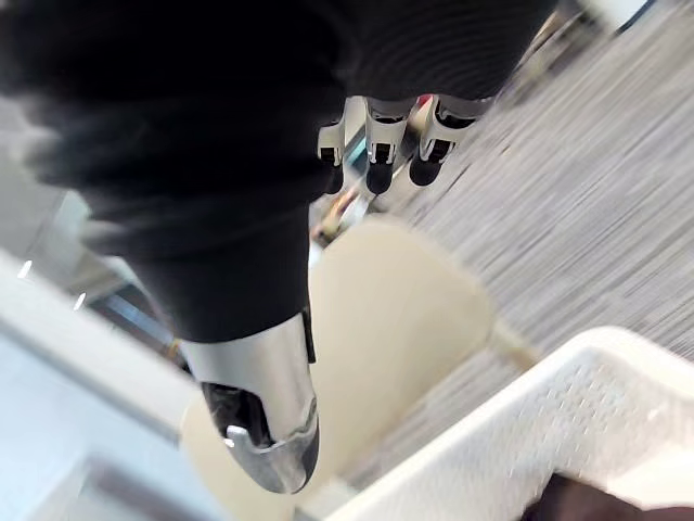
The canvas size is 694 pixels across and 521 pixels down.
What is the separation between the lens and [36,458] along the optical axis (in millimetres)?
489

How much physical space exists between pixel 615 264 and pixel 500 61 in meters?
1.333

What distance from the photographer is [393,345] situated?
344mm

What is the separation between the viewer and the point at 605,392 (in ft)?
0.821

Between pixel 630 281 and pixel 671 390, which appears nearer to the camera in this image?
pixel 671 390

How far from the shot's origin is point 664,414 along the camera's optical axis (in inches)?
8.65

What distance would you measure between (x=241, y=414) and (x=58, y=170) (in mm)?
49

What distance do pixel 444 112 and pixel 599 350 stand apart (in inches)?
9.17

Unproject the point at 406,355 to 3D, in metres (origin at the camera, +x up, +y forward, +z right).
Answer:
(-0.084, 0.339, 0.070)

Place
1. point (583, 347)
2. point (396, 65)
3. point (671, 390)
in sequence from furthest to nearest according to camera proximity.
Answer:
1. point (583, 347)
2. point (671, 390)
3. point (396, 65)

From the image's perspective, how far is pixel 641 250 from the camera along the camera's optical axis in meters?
1.028

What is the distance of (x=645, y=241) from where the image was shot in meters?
1.035

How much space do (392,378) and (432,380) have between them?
40 millimetres

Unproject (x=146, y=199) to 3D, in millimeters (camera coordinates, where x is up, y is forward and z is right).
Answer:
(10, 44, -25)

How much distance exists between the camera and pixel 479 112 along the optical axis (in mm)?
114

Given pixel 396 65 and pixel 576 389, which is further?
pixel 576 389

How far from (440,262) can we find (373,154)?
0.169m

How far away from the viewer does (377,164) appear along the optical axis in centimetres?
19.3

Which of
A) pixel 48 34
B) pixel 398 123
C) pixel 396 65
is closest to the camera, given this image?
pixel 48 34

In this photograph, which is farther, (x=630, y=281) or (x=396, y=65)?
(x=630, y=281)

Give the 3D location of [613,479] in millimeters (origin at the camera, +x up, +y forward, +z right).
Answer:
(-161, 255, 217)

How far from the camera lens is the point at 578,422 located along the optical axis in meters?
0.261
